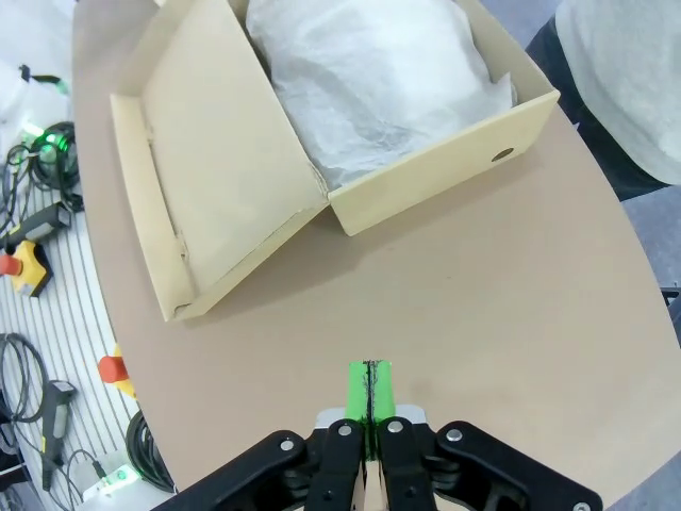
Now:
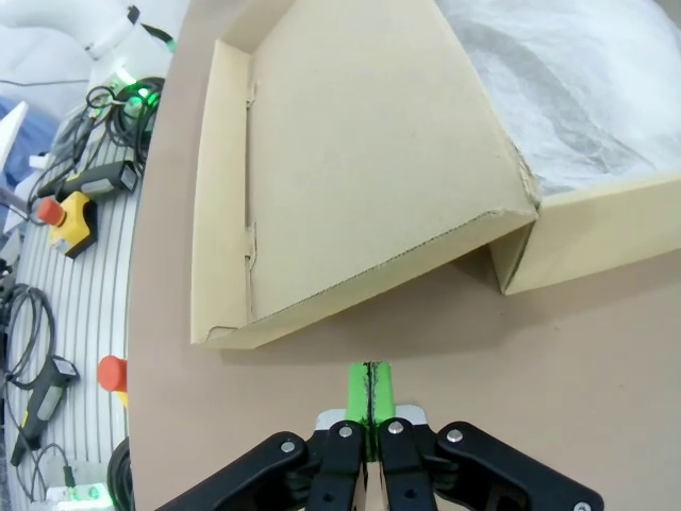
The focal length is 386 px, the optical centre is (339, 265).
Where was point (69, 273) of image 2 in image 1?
[38, 310]
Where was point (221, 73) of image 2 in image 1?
[123, 123]
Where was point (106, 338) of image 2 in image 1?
[89, 350]
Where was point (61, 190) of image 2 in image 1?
[8, 243]
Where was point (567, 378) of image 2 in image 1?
[405, 278]
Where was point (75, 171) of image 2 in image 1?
[13, 223]
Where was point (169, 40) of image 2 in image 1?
[58, 82]
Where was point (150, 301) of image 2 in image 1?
[124, 306]
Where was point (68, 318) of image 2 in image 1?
[51, 347]
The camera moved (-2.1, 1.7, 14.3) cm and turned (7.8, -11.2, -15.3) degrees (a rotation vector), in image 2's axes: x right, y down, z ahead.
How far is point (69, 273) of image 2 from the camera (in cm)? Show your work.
Same point in image 1: (38, 310)
Lens distortion: too large to triangulate
Depth ≈ 54.8 cm
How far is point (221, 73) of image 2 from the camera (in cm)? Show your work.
Same point in image 1: (123, 123)
Lens distortion: too large to triangulate
Depth ≈ 35.1 cm
